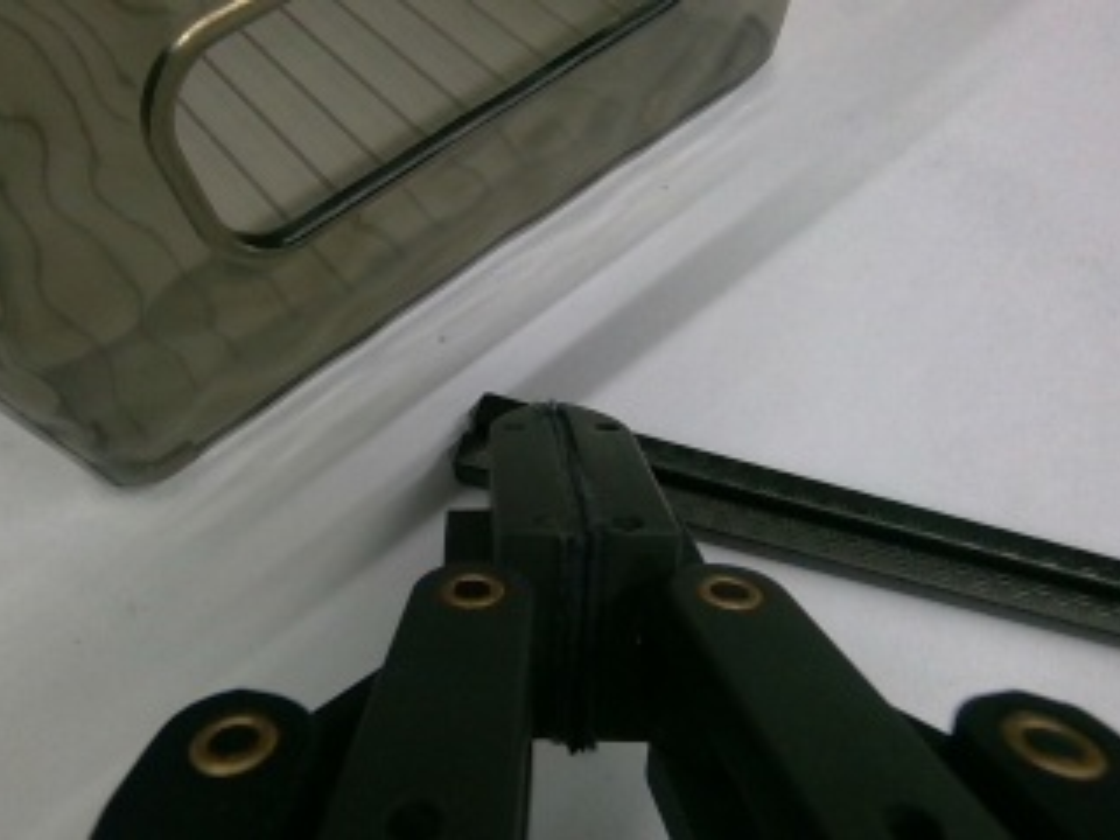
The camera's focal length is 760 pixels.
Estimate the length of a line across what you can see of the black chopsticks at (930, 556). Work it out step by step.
Actual span ~ 1.2 cm
Edge pixels: (922, 589), (941, 514)
Span in pixels = sqrt((941 - 922)**2 + (589 - 514)**2) = 77 px
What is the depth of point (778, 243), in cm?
13.6
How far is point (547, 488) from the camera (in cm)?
8.3
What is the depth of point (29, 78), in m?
0.066
